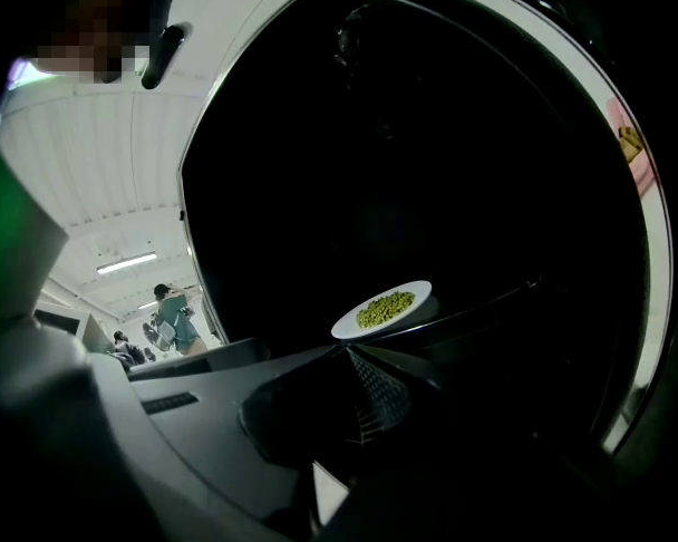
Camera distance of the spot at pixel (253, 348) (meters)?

0.105m

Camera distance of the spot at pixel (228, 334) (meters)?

0.184m

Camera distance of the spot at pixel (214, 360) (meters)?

0.086m

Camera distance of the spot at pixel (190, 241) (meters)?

0.183m

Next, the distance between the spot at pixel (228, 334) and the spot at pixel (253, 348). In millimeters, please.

115mm

